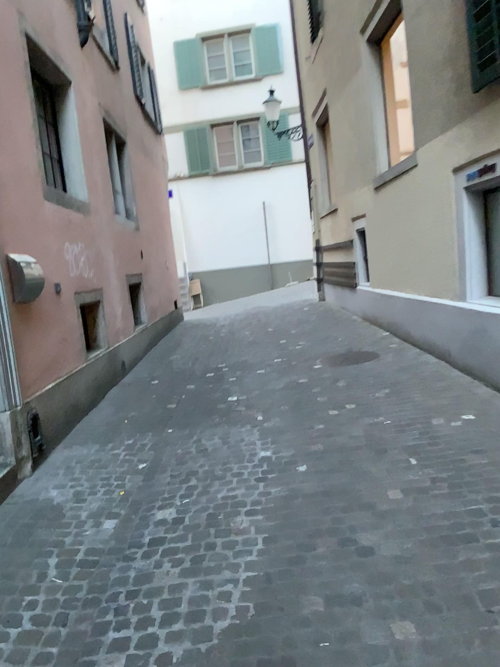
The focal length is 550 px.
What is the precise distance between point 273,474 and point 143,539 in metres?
0.93

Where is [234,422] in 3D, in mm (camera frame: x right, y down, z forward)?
(-118, 784, 4527)

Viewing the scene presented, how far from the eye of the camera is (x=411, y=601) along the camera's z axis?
2100mm

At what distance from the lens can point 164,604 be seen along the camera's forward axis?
7.48 feet

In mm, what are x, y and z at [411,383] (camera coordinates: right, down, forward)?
(1465, 512, 4988)

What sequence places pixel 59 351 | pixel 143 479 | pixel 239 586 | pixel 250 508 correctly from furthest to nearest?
pixel 59 351 → pixel 143 479 → pixel 250 508 → pixel 239 586

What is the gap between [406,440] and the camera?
3.63 m

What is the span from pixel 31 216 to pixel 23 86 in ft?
3.50

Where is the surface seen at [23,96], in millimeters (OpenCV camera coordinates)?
(-1749, -1782, 4297)

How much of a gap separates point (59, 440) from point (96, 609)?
7.43ft

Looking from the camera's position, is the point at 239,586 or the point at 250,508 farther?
the point at 250,508

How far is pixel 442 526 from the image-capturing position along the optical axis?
257cm

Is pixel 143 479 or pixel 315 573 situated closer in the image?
pixel 315 573

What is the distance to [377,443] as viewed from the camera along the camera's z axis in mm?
3656

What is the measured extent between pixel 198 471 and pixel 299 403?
1.43 metres

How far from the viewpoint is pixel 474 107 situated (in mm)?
4285

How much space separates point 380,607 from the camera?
6.88 ft

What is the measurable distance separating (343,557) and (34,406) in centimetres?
238

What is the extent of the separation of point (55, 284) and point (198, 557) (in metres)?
2.92

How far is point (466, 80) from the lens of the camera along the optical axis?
13.9 ft

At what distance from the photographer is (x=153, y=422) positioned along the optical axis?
4.78m

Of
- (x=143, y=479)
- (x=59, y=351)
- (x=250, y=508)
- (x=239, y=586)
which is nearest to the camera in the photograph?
(x=239, y=586)
